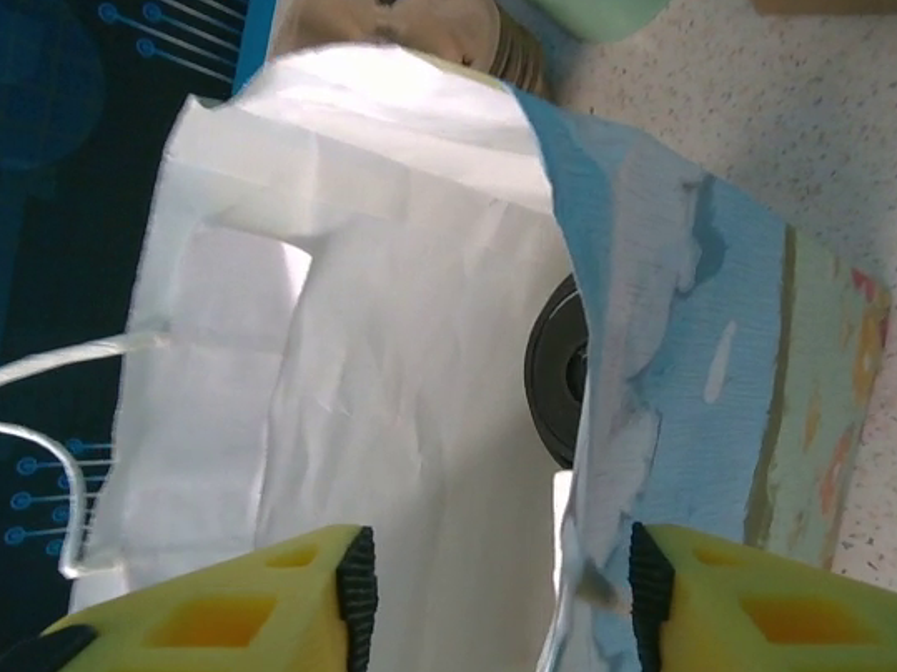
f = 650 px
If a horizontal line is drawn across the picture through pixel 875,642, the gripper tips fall above it.
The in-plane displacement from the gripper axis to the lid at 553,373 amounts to 2 centimetres right and 6 centimetres down.
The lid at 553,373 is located 15 centimetres from the end effector's fingertips.
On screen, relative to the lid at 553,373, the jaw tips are lower.
